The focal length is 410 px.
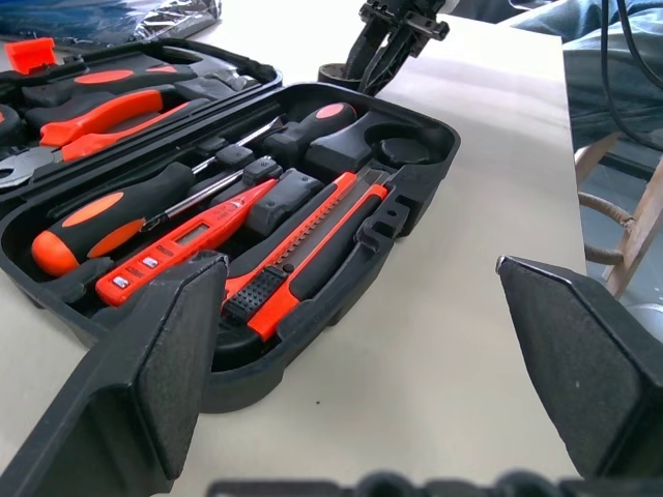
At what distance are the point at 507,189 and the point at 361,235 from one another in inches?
5.94

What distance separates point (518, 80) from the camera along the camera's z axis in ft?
1.536

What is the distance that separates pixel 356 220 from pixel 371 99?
0.441 feet

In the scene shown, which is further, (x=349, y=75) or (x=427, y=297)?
(x=349, y=75)

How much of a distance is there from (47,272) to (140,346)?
14.0cm

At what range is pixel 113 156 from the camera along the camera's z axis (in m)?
0.221

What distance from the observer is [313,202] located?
21.2 centimetres

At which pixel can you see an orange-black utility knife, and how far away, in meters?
(310, 240), 0.194 meters

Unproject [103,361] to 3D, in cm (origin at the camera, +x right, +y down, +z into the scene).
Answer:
(-3.4, 1.7, 6.1)

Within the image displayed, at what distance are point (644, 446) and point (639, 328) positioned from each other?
0.058 ft

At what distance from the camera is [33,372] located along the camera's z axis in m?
0.158

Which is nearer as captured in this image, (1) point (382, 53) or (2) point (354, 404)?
(2) point (354, 404)

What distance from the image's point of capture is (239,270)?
174 mm

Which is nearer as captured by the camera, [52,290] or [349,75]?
[52,290]

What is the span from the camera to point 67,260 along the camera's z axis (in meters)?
0.169

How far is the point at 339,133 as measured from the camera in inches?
10.68

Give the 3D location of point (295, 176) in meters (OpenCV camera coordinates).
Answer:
(-0.020, -0.041, 0.232)

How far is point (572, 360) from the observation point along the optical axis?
7.1 centimetres
